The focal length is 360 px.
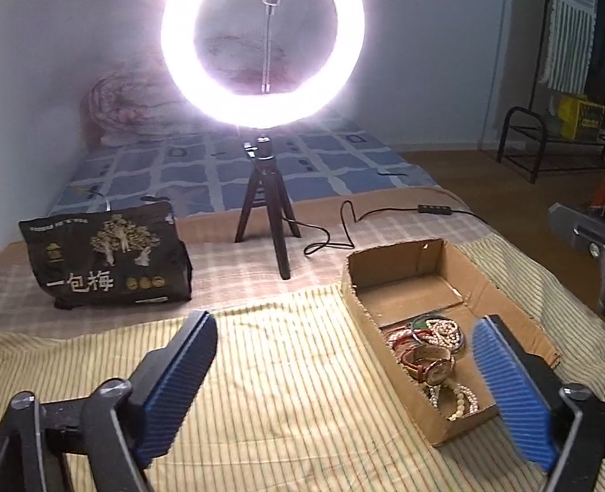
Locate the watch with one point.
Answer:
[427,356]

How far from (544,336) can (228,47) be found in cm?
118.0

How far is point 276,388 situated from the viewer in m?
0.371

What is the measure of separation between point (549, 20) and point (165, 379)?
7.356 ft

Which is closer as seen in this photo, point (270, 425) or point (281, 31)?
point (270, 425)

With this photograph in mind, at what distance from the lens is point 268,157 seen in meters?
0.498

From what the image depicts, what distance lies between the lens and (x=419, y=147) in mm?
2045

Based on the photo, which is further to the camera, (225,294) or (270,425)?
(225,294)

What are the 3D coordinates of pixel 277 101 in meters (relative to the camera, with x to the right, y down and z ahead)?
(-0.035, -0.190, 0.444)

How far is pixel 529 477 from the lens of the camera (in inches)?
9.81

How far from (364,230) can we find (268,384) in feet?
1.173

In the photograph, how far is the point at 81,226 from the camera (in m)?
0.400

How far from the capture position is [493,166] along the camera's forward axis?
6.218 feet

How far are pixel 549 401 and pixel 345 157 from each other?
1.004 metres

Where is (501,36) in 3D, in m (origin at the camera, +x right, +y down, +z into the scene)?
(1.242, -1.331, 1.722)

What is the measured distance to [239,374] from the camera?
38.5cm

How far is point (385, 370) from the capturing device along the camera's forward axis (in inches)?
14.90

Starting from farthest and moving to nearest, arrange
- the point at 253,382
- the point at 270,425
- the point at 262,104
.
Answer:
the point at 262,104
the point at 253,382
the point at 270,425
